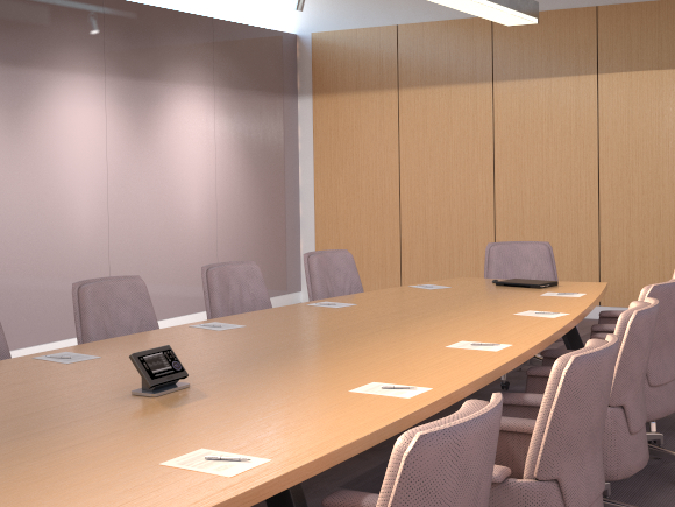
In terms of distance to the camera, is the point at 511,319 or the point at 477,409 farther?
the point at 511,319

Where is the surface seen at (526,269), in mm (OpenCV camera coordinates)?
(1357, 115, 7392)

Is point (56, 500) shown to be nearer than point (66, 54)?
Yes

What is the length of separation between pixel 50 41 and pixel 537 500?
6644 mm

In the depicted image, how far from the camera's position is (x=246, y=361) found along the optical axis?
13.2ft

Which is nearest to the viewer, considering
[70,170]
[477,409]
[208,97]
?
[477,409]

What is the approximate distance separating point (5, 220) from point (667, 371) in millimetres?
5322

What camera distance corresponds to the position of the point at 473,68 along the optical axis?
34.5 feet

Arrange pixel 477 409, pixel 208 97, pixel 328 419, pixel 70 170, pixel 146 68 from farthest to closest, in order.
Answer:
1. pixel 208 97
2. pixel 146 68
3. pixel 70 170
4. pixel 328 419
5. pixel 477 409

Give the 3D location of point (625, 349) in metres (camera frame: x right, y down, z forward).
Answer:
(1.06, 0.35, 3.80)

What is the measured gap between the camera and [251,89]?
427 inches

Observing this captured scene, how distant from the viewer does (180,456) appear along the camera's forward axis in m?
2.70

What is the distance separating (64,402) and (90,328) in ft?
5.85

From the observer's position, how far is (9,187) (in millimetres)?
8098

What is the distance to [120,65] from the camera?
9121 millimetres

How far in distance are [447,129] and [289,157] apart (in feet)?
6.15

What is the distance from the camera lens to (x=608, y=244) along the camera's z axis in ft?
32.7

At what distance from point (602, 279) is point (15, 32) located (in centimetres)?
581

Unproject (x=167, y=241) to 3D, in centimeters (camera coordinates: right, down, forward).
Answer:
(-160, -11, 974)

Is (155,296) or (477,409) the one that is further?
(155,296)

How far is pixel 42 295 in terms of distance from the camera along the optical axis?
8429mm

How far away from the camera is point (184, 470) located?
2.58m

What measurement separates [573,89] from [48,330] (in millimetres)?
5386
